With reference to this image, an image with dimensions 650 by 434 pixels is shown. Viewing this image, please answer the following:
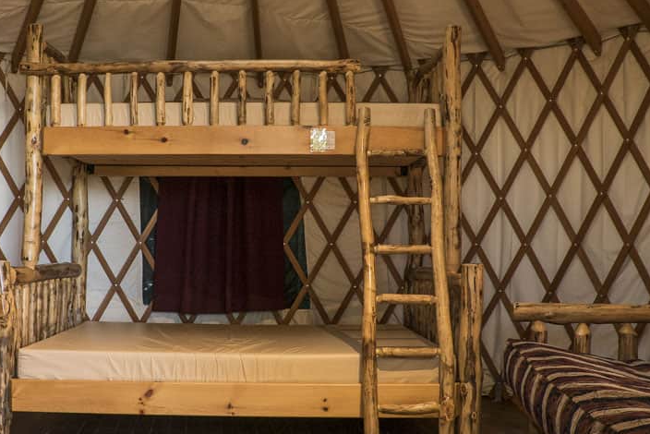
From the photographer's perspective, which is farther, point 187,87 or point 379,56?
point 379,56

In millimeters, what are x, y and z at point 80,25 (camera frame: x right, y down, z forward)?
(-1344, -1055, 3809)

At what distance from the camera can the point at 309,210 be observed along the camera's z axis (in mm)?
4280

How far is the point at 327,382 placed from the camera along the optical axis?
279 centimetres

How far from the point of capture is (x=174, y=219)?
13.5ft

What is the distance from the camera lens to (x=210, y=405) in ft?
8.91

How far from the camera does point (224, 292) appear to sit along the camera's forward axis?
4.11 metres

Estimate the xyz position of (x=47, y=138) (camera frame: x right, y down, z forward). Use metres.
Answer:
(-1.17, -0.33, 2.90)

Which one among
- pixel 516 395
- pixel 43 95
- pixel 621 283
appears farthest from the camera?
pixel 621 283

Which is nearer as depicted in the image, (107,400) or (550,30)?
(107,400)

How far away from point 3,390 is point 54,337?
0.41 meters

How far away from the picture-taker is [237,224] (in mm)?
4140

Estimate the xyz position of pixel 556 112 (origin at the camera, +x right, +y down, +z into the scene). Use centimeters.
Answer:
(125, -57, 406)

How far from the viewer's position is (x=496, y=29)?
3974mm

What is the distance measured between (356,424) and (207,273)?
1.31 meters

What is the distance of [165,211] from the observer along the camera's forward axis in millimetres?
4110

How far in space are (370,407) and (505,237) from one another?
177cm

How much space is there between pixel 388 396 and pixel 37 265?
1.64 meters

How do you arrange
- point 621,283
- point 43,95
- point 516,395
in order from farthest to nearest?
point 621,283, point 43,95, point 516,395

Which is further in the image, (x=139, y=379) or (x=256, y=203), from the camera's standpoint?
(x=256, y=203)

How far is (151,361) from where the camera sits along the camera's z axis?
275cm

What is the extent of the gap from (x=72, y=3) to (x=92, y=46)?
15.2 inches

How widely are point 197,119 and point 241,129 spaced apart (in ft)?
0.95
